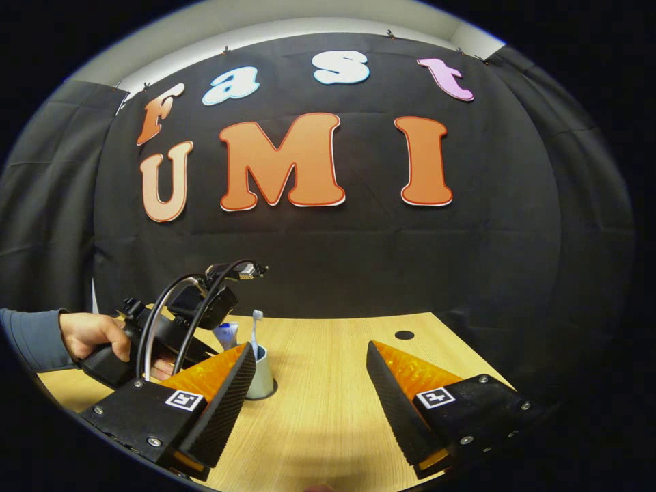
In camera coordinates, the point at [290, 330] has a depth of 564 millimeters.
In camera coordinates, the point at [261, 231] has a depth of 600 millimeters.
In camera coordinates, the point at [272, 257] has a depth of 614 millimeters.
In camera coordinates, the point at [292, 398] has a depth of 290 millimeters.
